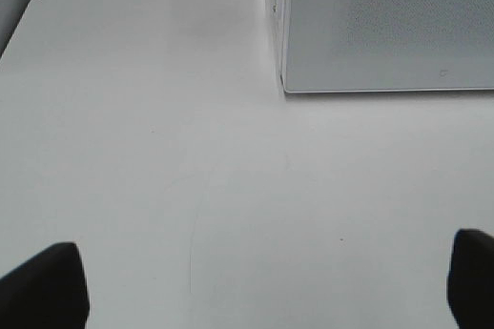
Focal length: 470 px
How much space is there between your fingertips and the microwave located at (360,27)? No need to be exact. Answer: Distance from the fingertips to the microwave: 40 centimetres.
